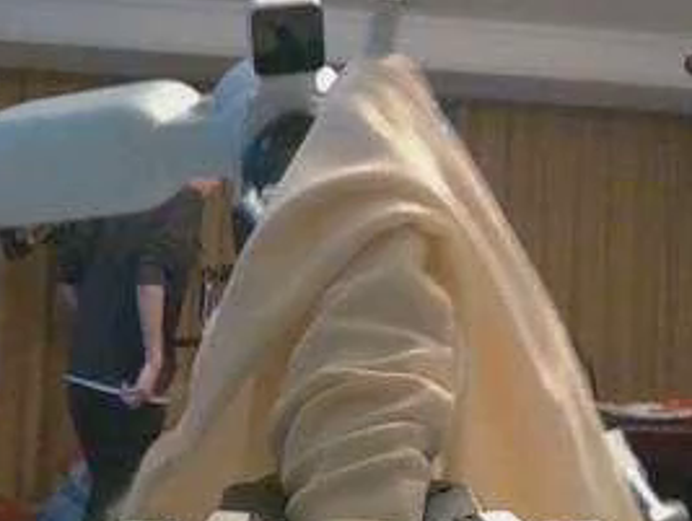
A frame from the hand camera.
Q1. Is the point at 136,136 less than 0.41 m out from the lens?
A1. no

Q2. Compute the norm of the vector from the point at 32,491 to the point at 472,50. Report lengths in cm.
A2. roughly 294.0 cm

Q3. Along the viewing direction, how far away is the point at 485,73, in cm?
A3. roughly 475.1 cm

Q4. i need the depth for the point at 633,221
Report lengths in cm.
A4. roughly 546.6 cm

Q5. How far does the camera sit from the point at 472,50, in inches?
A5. roughly 185.6 in

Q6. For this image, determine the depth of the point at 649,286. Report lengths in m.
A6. roughly 5.471 m

